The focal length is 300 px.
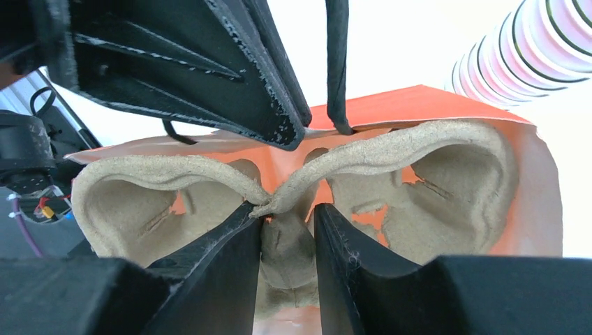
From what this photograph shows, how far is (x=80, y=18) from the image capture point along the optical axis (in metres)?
0.085

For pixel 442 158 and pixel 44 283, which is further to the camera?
pixel 442 158

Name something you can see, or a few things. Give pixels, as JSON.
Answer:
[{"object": "carrier", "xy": [433, 160]}, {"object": "bag", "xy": [418, 100]}]

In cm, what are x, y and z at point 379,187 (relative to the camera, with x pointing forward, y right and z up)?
(15.3, 4.3, -1.0)

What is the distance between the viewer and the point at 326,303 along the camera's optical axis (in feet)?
0.308

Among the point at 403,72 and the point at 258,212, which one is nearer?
the point at 258,212

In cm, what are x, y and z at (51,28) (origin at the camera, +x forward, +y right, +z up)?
(8.4, -6.8, 3.9)

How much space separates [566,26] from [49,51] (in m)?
0.284

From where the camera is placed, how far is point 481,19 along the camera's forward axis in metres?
0.458

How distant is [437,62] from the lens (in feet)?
1.495

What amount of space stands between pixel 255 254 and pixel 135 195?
71 mm

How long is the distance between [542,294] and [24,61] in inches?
5.06

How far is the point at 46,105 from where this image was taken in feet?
1.527

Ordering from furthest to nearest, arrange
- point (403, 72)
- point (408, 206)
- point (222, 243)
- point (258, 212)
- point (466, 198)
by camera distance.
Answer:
point (403, 72) > point (408, 206) > point (466, 198) > point (258, 212) > point (222, 243)

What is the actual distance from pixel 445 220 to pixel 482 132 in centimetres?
5.3

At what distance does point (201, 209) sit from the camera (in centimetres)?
15.2

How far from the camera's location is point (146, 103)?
0.107 meters

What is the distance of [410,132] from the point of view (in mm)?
109
